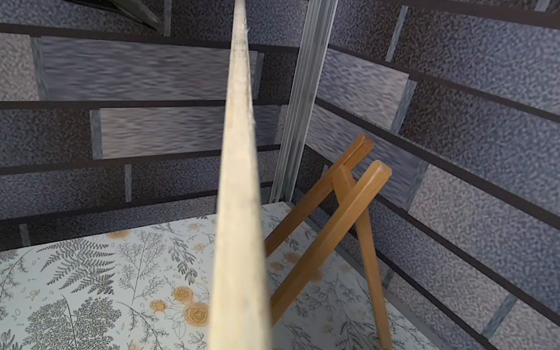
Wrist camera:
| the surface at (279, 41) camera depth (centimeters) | 64.8 |
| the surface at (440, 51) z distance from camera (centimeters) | 52.7 |
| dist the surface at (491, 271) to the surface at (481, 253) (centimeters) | 2.5 |
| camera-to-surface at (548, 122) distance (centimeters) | 43.7 |
